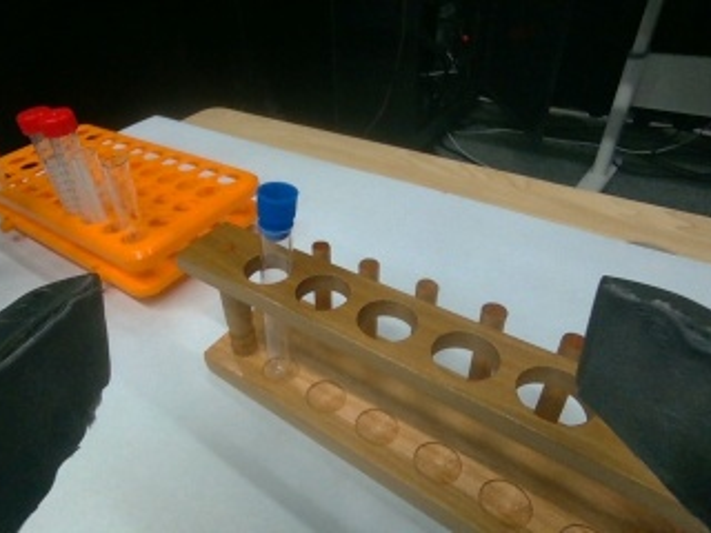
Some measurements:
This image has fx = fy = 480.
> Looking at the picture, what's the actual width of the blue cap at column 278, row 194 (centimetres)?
~1.4 cm.
